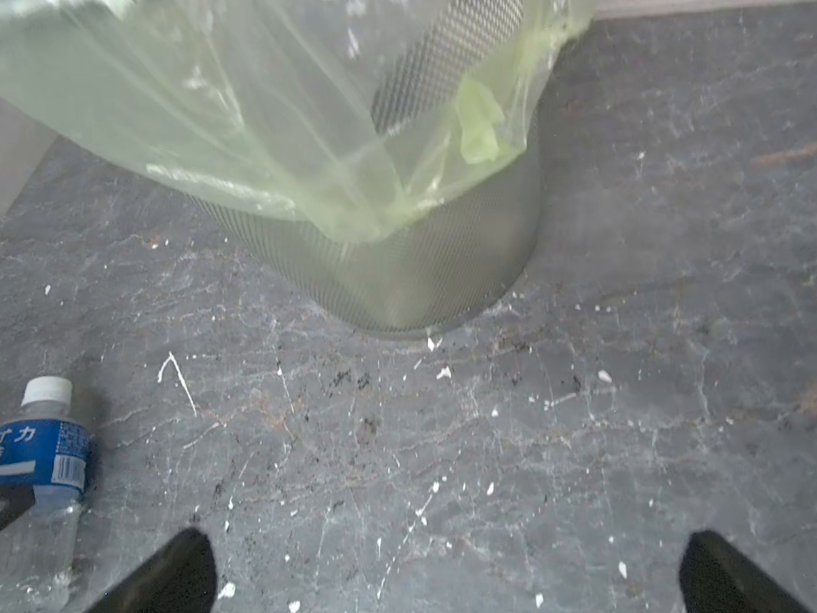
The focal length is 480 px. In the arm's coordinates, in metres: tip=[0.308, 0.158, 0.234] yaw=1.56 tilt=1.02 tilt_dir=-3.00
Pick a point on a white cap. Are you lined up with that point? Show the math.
White cap: at (45, 387)
Going straight down, the gripper lands at: (541, 567)
Error right in the picture ≈ -0.382 m
Error up in the picture ≈ 0.124 m
Picture right, in the arm's axes = (cos(yaw), sin(yaw)) = (cos(1.56), sin(1.56)) = (0.011, 1.000)
Picture up, in the arm's axes = (-sin(yaw), cos(yaw)) = (-1.000, 0.011)
Move = error right · picture right + error up · picture up = -0.382 · (0.011, 1.000) + 0.124 · (-1.000, 0.011) = (-0.128, -0.381) m
New position = tip + move = (0.308, 0.158) + (-0.128, -0.381) = (0.180, -0.223) m
Distance to move = √((-0.128)² + (-0.381)²) = 0.402 m
Lined up (within 0.02 m)? 0.402 ≥ 0.02, so no
